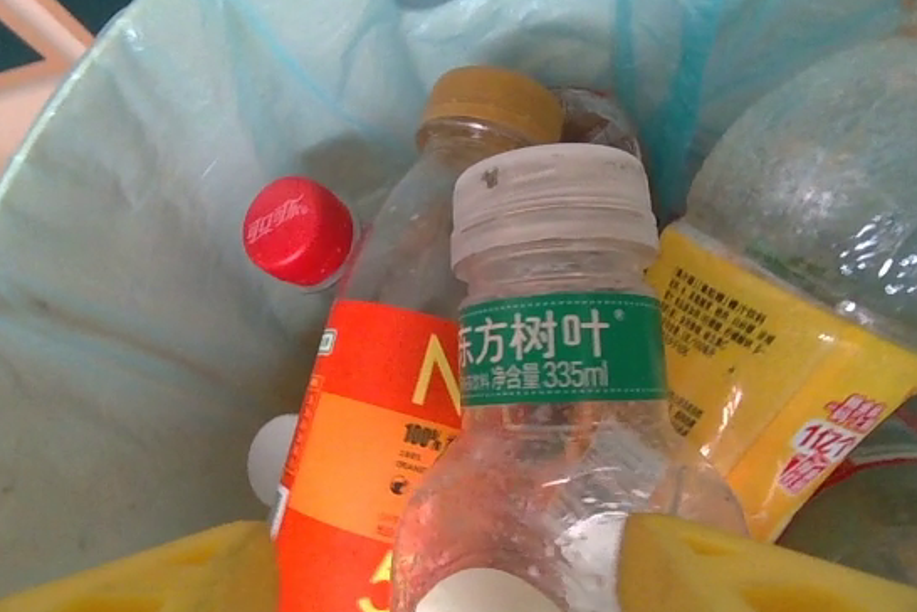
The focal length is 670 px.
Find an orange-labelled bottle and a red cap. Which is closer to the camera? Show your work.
Orange-labelled bottle: pixel (375, 421), depth ≈ 14.6 cm
Red cap: pixel (301, 227), depth ≈ 18.4 cm
Comparison: 14.6 < 18.4
Closer: orange-labelled bottle
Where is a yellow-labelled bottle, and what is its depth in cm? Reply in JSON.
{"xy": [786, 353], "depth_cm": 12.5}
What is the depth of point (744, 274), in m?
0.13
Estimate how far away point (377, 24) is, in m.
0.20
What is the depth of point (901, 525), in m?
0.15
